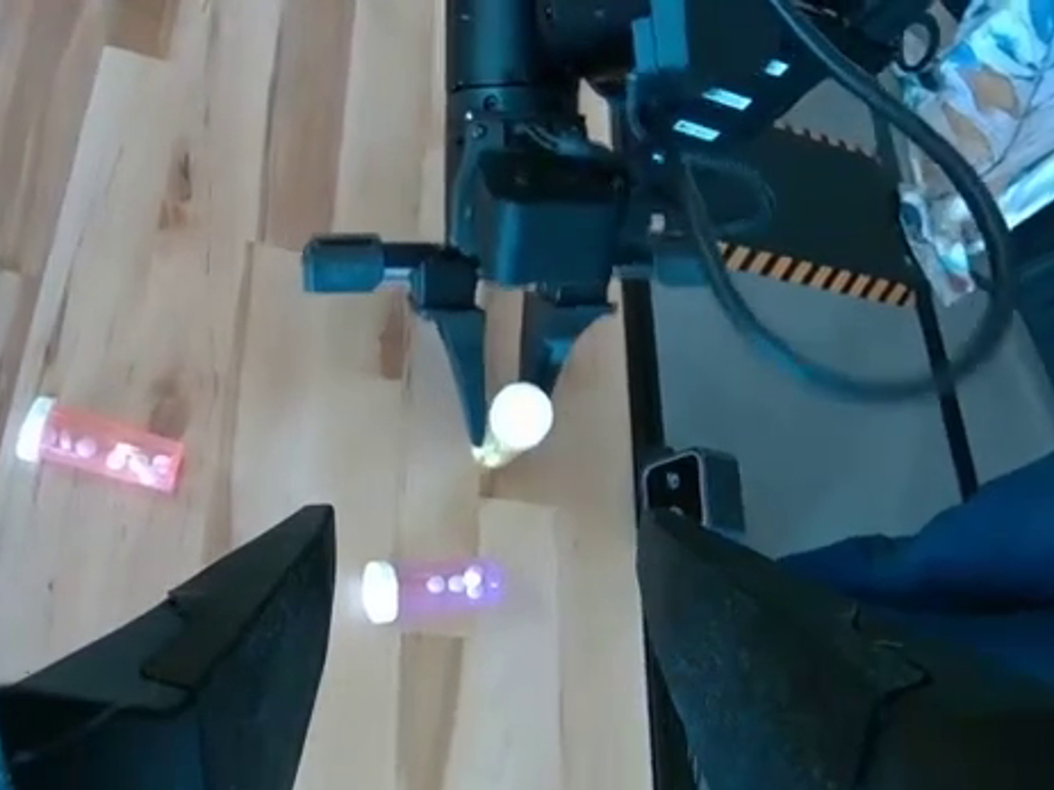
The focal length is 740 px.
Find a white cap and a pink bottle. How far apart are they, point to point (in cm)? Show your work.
White cap: pixel (376, 581), depth ≈ 34.1 cm
Pink bottle: pixel (73, 440), depth ≈ 31.6 cm
Difference in the image plane ≈ 14.4 cm
Depth difference = 34.1 - 31.6 = 2.5 cm
Total distance = √(difference in the image plane² + depth difference²) = √(14.4² + 2.5²) = 14.6 cm
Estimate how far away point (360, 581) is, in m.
0.348
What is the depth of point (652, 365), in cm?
44.4
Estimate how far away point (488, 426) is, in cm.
34.0
